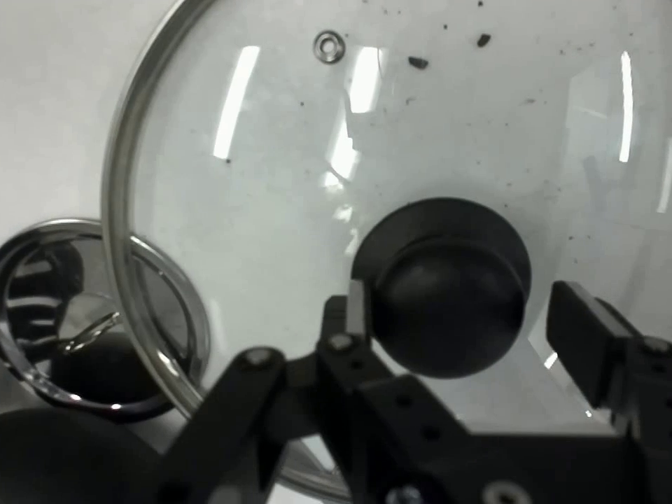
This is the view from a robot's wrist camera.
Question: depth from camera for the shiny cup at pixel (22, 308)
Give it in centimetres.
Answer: 23.5 cm

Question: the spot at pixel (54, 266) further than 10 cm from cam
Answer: Yes

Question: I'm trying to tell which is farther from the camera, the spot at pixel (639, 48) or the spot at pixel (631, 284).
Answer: The spot at pixel (631, 284)

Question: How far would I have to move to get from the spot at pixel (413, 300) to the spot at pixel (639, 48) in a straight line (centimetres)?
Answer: 12.0 cm

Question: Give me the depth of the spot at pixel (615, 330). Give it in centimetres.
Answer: 13.0 cm

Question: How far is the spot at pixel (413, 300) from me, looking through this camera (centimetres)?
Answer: 16.2 cm

